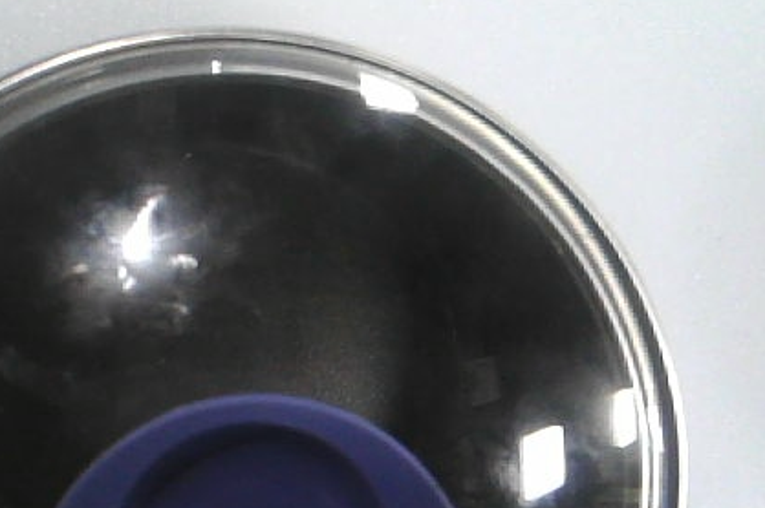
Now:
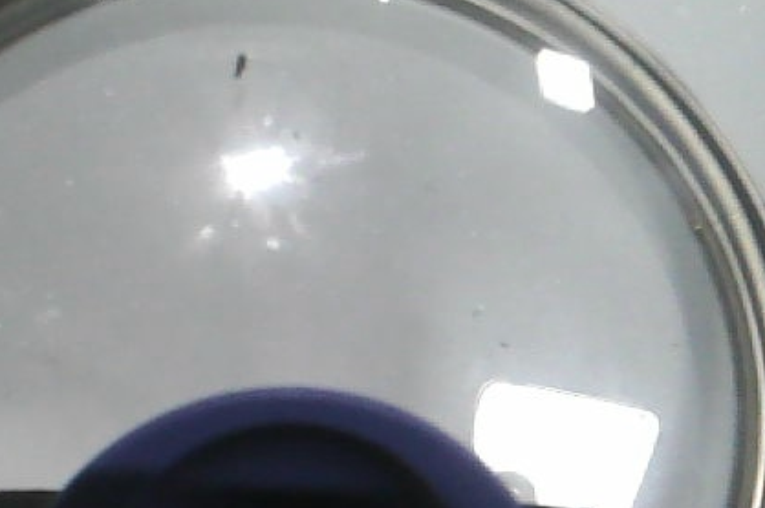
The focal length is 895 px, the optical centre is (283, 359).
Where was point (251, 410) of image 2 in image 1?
moved
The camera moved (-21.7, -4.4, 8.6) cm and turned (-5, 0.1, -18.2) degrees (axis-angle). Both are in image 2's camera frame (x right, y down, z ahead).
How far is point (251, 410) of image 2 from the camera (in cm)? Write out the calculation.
In image 1: it moved, so can't triangulate
Depth by eye ≈ 9.1 cm
